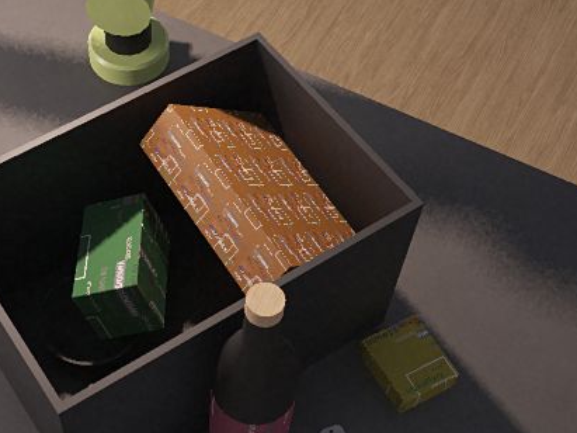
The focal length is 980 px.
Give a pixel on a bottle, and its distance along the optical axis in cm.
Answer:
[253, 391], 81.0 cm

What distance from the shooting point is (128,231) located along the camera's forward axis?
982 millimetres

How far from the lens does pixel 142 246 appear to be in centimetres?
97.0

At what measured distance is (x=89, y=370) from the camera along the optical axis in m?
1.02

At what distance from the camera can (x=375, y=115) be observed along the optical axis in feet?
4.15

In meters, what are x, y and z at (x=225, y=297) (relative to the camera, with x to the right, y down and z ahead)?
(-0.070, 0.090, 1.090)

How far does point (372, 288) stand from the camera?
99.7 cm

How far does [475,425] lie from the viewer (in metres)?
1.03

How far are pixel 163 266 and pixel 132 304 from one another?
0.268ft

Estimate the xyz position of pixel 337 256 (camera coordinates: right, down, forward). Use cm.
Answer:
(4.3, 3.6, 88.1)

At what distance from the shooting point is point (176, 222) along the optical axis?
1.14 m

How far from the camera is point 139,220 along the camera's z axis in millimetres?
989
